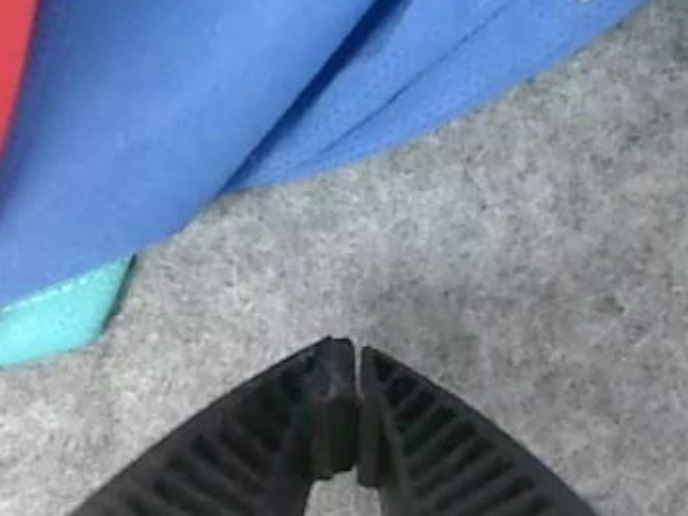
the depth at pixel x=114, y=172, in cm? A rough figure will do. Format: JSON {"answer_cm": 14}
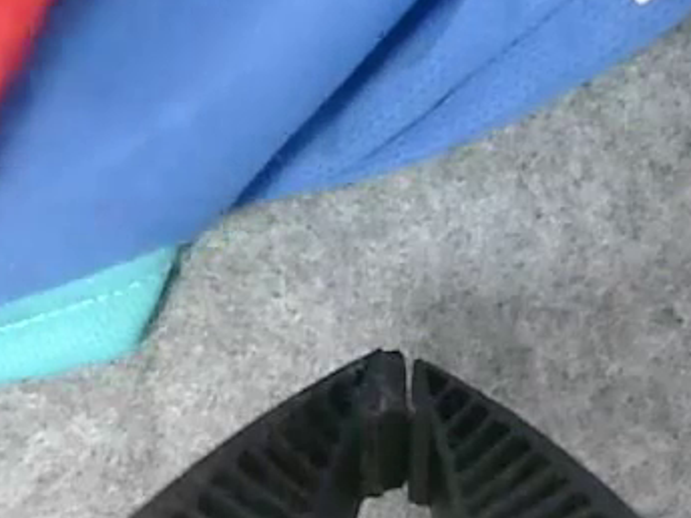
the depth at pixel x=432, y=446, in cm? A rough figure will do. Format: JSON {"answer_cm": 11}
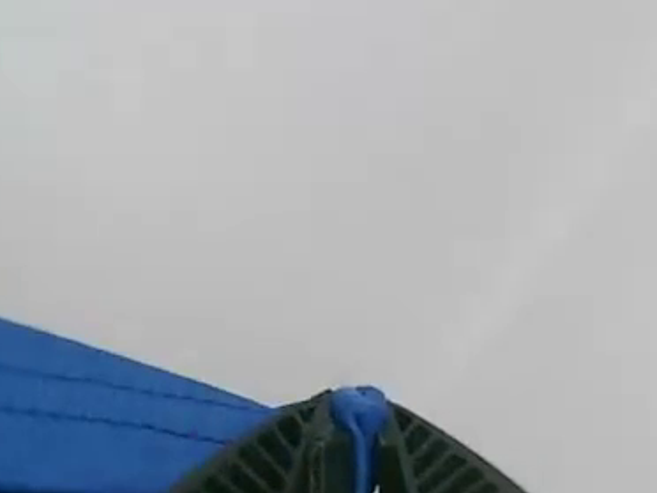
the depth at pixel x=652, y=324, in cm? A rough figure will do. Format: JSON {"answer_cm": 55}
